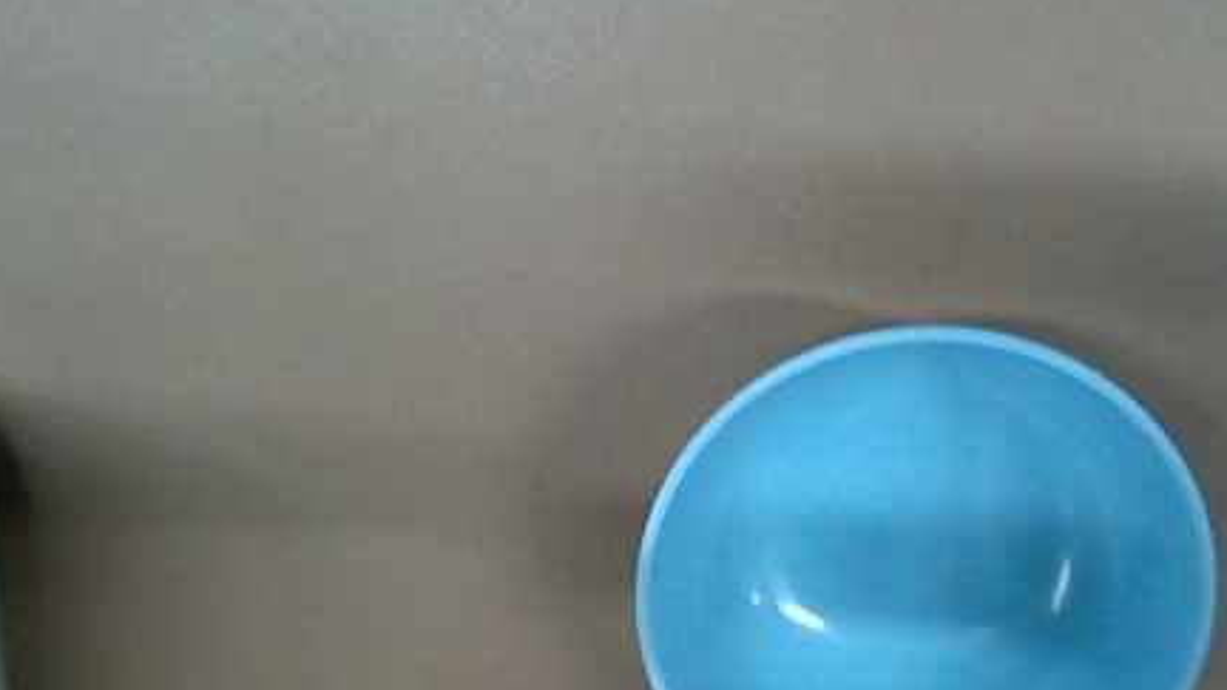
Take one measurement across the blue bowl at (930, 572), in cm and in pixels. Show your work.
Physical size ≈ 13.3 cm
Edge pixels: (637, 590), (1214, 590)
Size in the image = 1214 - 637 = 577 px
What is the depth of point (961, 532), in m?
0.302
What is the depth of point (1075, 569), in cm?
29.8
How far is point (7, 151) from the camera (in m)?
0.277
